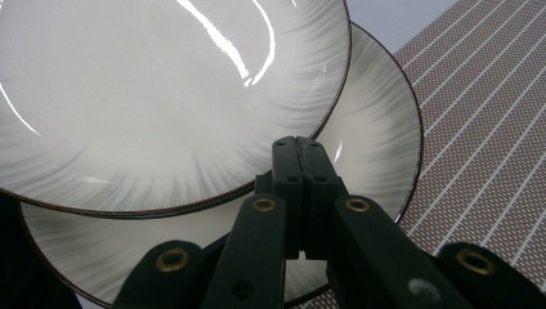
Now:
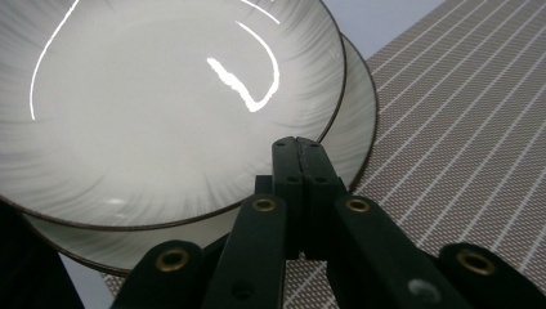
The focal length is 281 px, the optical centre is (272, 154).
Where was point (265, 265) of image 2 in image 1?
on the gripper
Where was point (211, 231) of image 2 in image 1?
hidden
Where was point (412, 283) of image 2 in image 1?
on the gripper
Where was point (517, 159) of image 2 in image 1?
out of view
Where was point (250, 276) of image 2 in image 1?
on the gripper
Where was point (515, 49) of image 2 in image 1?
out of view
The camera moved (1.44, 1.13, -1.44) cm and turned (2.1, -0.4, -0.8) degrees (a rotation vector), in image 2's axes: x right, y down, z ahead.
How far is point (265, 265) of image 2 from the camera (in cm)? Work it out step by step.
Match in image 1: it moves with the camera, so can't triangulate
Estimated depth ≈ 5.3 cm
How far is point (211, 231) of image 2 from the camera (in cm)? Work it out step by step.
Match in image 1: hidden, so can't triangulate
Estimated depth ≈ 12.0 cm
